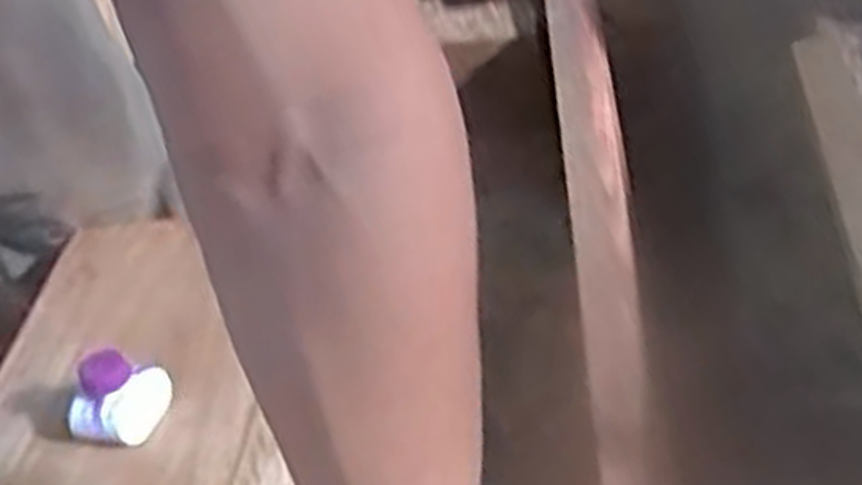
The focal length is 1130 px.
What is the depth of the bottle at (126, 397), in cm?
66.9
